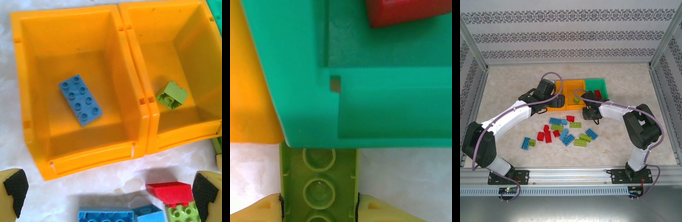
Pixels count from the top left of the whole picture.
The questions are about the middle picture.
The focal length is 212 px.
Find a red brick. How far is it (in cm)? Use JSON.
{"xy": [411, 10], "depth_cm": 7.4}
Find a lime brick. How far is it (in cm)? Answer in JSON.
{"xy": [319, 185], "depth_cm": 8.6}
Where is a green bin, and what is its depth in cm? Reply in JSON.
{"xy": [308, 77], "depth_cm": 4.2}
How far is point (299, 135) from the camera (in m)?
0.054
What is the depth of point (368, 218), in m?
0.070
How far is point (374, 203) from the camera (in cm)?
8.1
